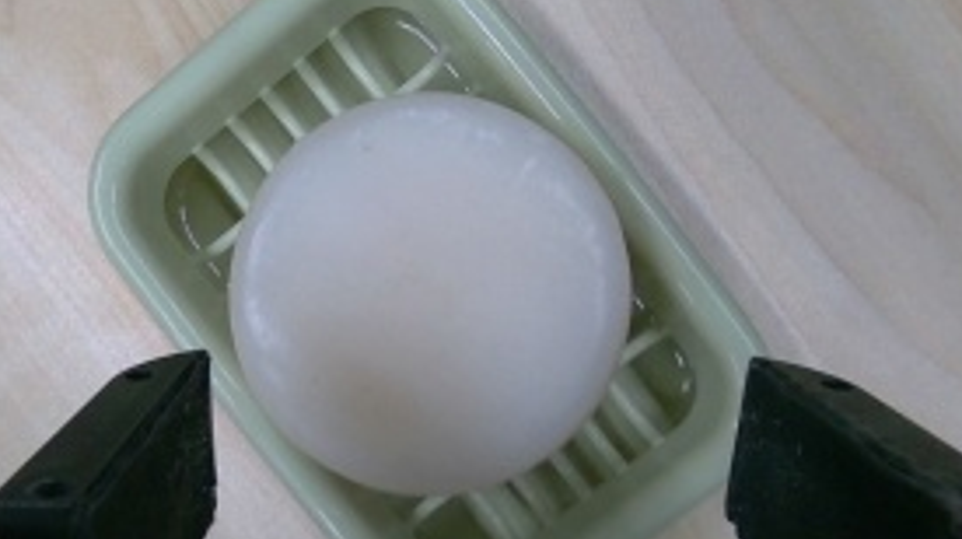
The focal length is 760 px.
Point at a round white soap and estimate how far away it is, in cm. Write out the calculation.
Position in the image: (432, 285)
Edge pixels: (320, 459), (541, 127)
Apparent size = √((541 - 320)² + (459 - 127)²) = 399 px
True size ≈ 6.2 cm
Distance = focal length · true size / apparent size = 760 · 6.2 / 399 = 11.8 cm
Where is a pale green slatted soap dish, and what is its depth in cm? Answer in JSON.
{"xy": [155, 134], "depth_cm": 13.7}
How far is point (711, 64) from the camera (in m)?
0.159
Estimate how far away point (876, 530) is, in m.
0.072
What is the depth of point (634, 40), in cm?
16.0
